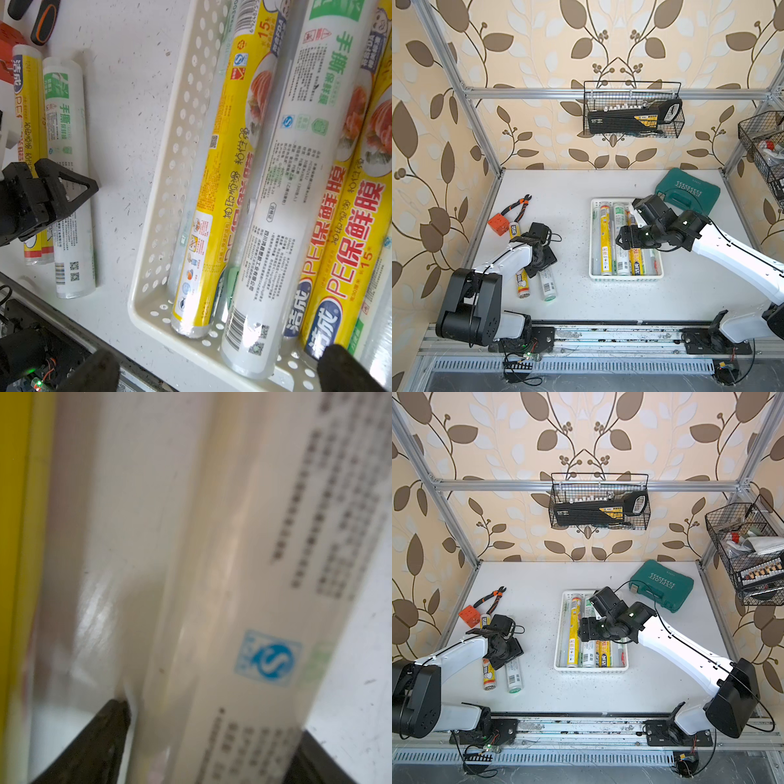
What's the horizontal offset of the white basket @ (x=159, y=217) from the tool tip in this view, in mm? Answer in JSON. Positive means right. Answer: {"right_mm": -51}
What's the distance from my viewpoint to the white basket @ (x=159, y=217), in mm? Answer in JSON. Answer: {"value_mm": 250}
